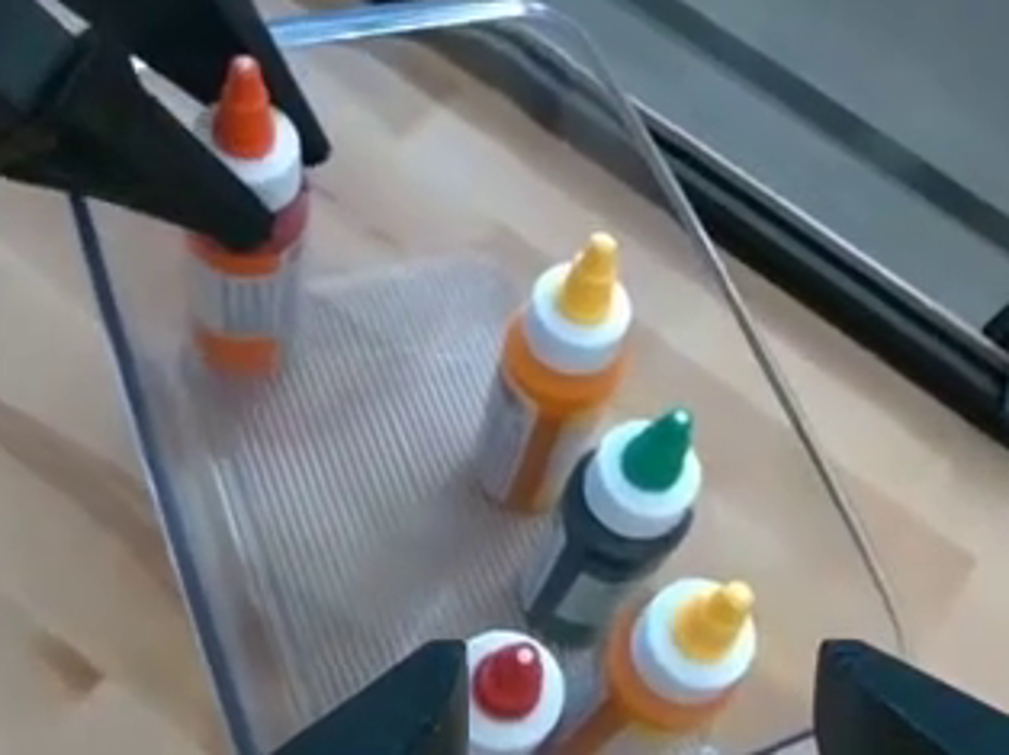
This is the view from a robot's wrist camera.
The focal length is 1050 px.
Query: Measuring distance in pixels from the image's bottom edge, which of the bottle @ (560, 348) or the cap @ (711, 618) is farther?
Result: The bottle.
Query: Should a centred tool travel towards or away from the left side of the frame to grab the cap @ (711, 618)?
Result: Away from.
